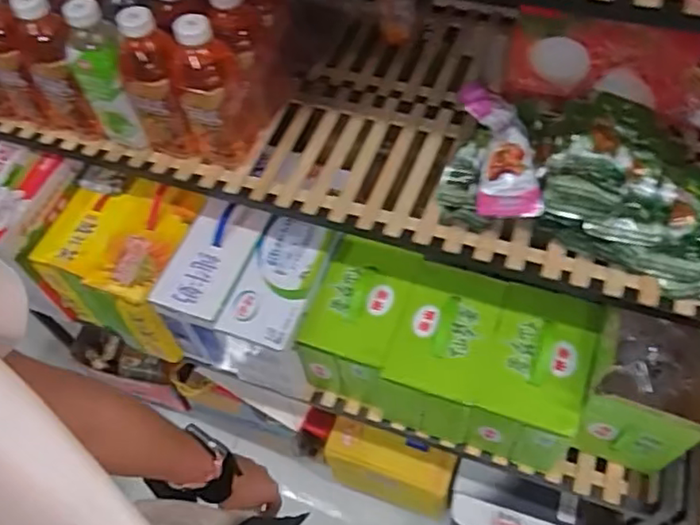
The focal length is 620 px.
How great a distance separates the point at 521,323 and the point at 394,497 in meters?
0.580

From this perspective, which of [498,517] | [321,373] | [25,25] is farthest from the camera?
[498,517]

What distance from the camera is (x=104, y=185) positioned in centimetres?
103.7

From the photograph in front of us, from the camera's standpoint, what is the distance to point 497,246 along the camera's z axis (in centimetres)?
81.9

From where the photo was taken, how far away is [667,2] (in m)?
0.566

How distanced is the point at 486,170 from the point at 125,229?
0.580m

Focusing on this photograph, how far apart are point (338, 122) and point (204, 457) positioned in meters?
0.575

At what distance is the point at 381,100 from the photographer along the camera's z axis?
3.222 feet

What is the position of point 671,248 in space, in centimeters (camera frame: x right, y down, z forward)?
(39.8, -1.7, 76.5)

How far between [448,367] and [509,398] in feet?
0.303

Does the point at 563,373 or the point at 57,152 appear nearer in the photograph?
the point at 563,373

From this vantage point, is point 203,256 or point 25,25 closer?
point 25,25

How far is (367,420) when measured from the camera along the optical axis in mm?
1033

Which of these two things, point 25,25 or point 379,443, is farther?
point 379,443

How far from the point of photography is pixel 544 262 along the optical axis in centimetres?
80.0

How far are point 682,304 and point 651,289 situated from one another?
0.122ft

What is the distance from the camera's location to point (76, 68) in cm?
81.9

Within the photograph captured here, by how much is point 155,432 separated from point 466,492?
788 millimetres

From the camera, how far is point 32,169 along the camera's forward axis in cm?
99.7

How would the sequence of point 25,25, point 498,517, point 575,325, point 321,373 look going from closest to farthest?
point 25,25, point 575,325, point 321,373, point 498,517

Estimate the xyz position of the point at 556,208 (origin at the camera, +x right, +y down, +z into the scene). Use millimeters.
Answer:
(251, -66, 750)

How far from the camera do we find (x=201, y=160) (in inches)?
36.28

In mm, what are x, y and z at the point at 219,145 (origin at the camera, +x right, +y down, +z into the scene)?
(-184, -165, 872)
